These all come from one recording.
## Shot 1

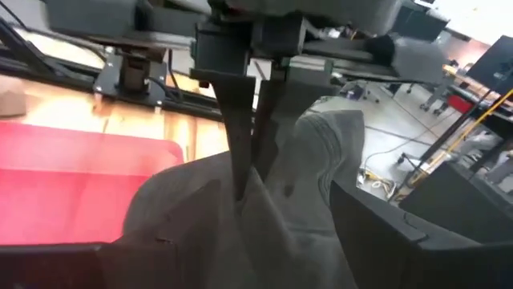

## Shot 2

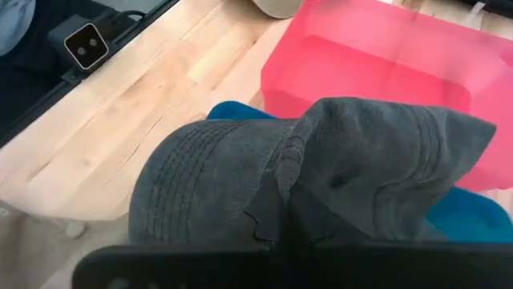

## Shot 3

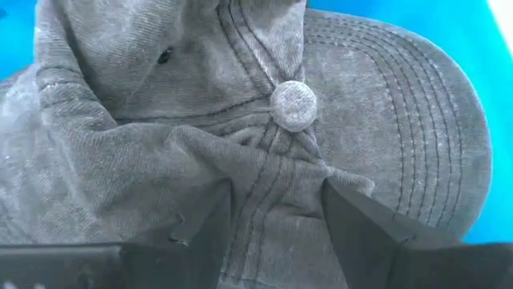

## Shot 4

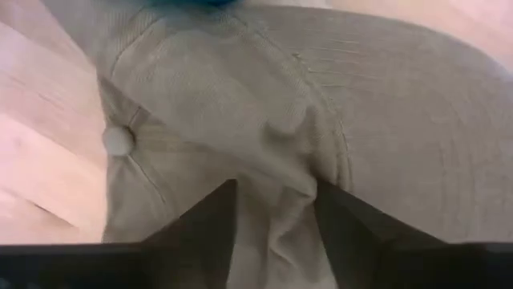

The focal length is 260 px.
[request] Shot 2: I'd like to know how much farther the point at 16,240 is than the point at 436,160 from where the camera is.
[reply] about 96 mm
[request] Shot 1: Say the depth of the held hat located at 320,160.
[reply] about 162 mm
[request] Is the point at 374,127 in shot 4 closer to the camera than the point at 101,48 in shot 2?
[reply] yes
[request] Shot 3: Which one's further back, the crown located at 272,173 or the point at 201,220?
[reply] the crown located at 272,173
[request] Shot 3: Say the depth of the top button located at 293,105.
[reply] about 101 mm
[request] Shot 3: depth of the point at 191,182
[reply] about 98 mm
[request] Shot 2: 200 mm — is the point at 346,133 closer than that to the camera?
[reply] yes
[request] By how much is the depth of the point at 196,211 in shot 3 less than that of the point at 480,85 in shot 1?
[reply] 2250 mm
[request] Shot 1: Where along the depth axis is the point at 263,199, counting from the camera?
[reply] about 142 mm
